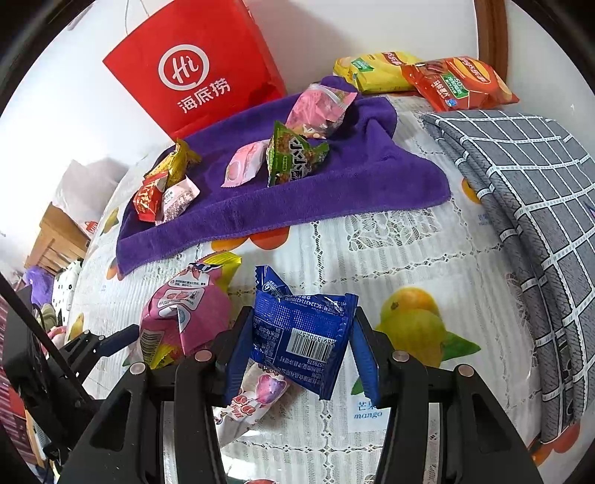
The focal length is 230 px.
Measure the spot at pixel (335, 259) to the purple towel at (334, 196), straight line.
About 4.9 cm.
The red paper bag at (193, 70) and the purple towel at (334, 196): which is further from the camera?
The red paper bag, it's more distant.
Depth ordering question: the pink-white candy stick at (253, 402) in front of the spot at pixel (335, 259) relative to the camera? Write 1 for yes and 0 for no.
1
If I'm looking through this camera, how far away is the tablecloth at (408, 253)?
Its depth is about 15.6 cm.
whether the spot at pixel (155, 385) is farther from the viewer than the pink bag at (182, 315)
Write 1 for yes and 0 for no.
0
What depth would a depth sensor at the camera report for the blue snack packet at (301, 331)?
10.4 cm, roughly.
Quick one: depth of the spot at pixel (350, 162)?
21.0 cm, roughly.
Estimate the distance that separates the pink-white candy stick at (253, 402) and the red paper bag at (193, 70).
Estimated: 40.8 cm.
